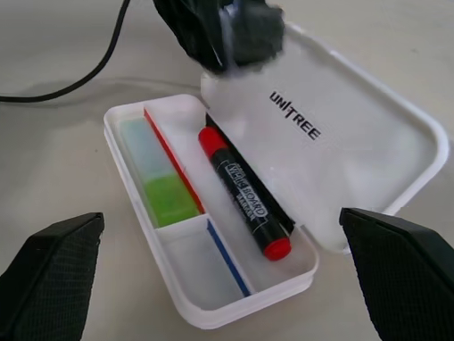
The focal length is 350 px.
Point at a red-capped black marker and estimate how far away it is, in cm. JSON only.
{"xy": [273, 241], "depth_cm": 19.0}
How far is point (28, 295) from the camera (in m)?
0.061
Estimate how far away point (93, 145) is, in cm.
27.0
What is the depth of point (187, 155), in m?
0.258
